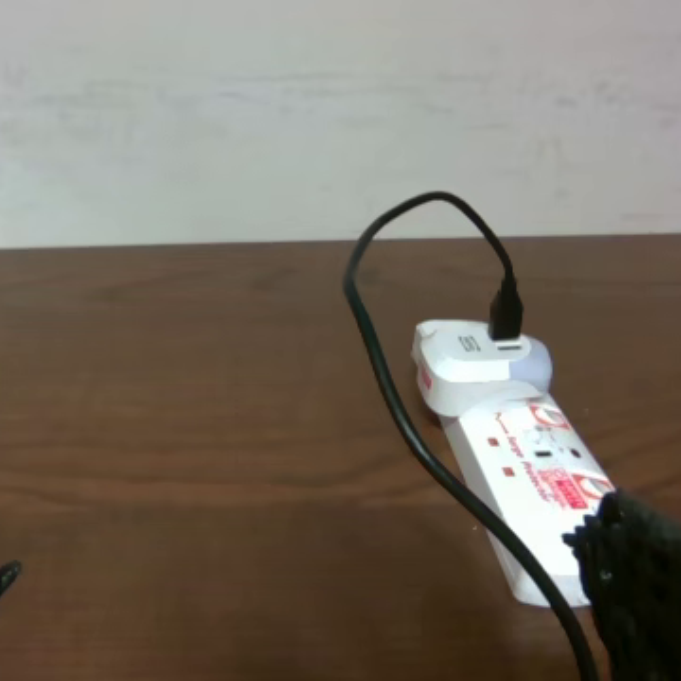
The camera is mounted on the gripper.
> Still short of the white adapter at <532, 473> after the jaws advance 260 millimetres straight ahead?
no
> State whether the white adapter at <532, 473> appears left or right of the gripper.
right
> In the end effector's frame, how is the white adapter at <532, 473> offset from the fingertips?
right 129 millimetres; down 112 millimetres; forward 172 millimetres
